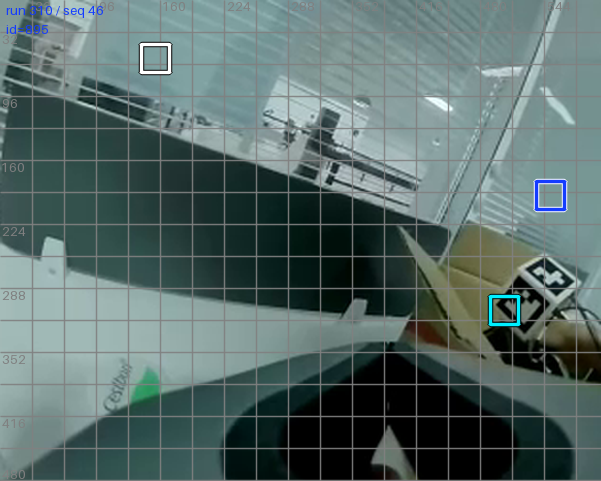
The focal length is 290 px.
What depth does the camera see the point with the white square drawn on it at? 38.7 centimeters
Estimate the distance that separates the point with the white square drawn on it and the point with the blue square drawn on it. 107.2 centimeters
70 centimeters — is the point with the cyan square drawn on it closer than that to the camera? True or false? True
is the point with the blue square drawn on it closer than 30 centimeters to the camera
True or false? False
